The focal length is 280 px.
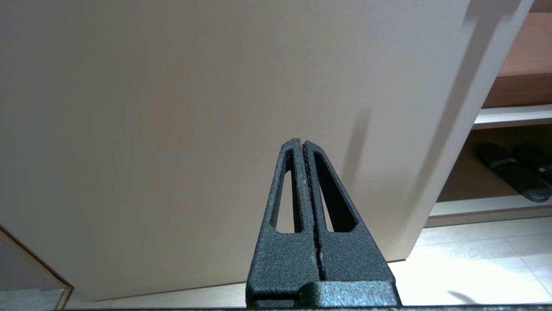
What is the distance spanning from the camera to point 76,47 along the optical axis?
0.367 meters

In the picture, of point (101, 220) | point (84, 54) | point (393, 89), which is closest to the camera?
point (84, 54)

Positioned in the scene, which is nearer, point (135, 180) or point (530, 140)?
point (135, 180)

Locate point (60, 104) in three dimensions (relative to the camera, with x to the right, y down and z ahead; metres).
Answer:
(-0.317, -0.082, 0.415)

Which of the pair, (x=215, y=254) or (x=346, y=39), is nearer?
(x=346, y=39)

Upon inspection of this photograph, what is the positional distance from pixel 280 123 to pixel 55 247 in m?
0.584

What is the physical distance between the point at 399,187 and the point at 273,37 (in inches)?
17.02

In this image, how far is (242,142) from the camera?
495mm

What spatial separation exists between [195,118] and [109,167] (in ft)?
0.616

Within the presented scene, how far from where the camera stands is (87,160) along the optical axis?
0.483 m

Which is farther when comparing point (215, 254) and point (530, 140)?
point (530, 140)

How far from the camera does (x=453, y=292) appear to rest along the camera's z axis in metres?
0.788

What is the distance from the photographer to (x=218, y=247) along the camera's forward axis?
68.7cm

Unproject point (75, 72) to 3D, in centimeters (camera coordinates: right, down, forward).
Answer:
(-27.5, -12.0, 38.8)

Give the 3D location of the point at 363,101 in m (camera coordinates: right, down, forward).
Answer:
(0.150, -0.097, 0.469)

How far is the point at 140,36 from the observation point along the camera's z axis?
0.367 metres

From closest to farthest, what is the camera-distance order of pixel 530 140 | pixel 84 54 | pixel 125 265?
pixel 84 54 < pixel 125 265 < pixel 530 140

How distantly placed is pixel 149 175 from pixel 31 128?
0.186m

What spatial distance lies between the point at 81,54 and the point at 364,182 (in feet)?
1.763

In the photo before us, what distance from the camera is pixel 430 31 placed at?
406 millimetres

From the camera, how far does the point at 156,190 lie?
0.544 metres

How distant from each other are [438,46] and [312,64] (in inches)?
7.72

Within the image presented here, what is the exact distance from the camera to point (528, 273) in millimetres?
813
